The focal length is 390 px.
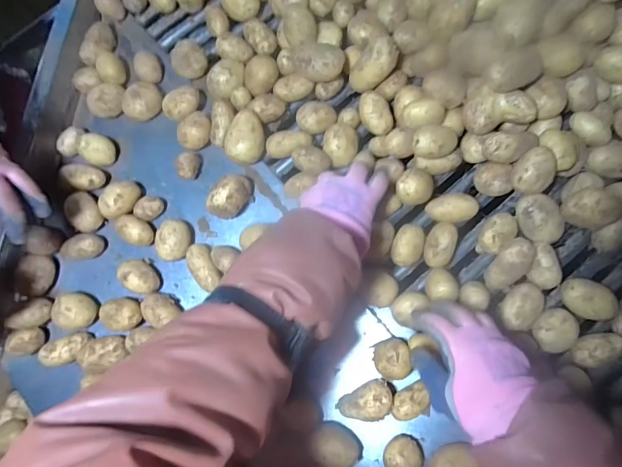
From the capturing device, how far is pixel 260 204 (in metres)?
0.542

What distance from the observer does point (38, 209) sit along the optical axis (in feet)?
1.532

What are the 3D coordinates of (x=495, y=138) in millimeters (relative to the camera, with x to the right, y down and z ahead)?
(218, -112, 438)

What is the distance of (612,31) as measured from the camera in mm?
426

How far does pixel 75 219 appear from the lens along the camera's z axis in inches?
21.54

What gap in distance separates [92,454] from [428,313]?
0.301 meters

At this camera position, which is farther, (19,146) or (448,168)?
(19,146)

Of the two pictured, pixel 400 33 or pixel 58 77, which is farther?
pixel 58 77

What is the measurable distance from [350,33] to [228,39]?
0.174 metres

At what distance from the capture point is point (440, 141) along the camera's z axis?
0.456m

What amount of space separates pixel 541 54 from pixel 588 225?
0.668ft

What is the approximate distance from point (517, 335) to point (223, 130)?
0.463 m

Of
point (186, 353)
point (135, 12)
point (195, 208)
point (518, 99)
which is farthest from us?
point (135, 12)

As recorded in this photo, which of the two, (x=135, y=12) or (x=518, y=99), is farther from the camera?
(x=135, y=12)

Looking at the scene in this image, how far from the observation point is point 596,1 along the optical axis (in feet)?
1.365

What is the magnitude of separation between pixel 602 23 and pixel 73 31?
27.79 inches

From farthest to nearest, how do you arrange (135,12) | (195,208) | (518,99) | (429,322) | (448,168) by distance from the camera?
(135,12), (195,208), (448,168), (518,99), (429,322)

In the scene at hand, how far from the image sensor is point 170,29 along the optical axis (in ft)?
2.070

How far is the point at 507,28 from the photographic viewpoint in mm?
399

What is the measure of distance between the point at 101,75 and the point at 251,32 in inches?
8.86

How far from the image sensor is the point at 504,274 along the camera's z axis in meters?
0.439

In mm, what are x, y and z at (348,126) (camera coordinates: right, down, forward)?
(52, -142, 514)

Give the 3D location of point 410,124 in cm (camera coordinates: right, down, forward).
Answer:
(12.5, -13.6, 47.4)
